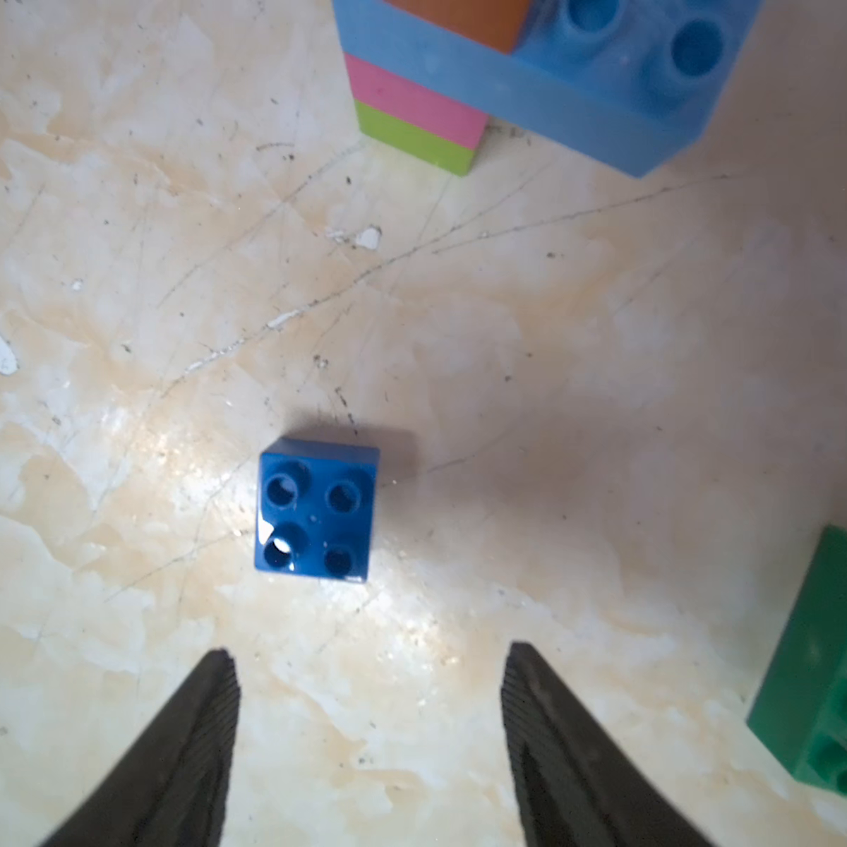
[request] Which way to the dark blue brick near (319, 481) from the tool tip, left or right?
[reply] Left for the dark blue brick near (319, 481).
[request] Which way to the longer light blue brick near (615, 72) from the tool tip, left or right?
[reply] Right for the longer light blue brick near (615, 72).
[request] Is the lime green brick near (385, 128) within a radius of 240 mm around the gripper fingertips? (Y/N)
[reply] Y.
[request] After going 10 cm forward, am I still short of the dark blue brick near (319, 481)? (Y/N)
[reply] N.
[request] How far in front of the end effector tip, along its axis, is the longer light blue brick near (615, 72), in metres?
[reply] About 0.024 m.
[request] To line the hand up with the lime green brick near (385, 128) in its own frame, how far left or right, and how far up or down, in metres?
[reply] Shift 0.005 m to the right and 0.095 m up.
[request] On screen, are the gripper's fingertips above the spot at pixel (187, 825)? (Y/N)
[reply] Y.
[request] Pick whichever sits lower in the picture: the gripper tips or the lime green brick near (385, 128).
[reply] In the picture, the gripper tips appear lower than the lime green brick near (385, 128).
